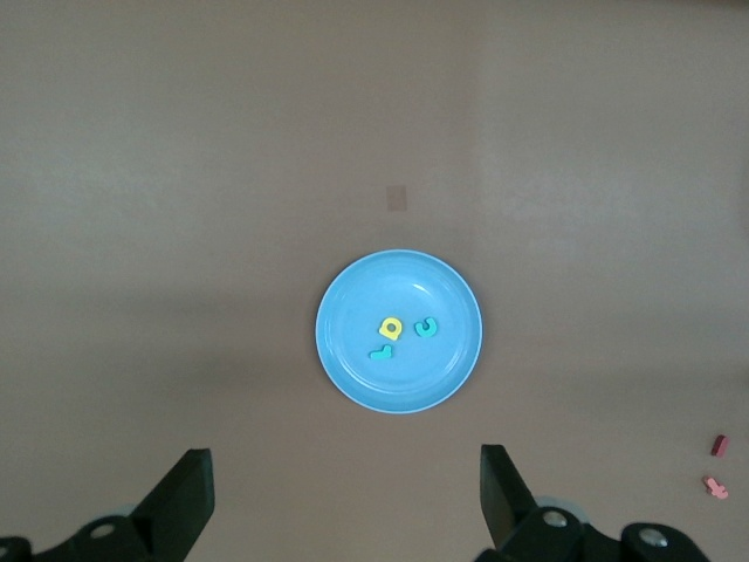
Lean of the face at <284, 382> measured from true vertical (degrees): 90
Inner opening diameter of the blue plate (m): 0.186
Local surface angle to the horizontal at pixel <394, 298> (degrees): 0
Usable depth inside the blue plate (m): 0.019
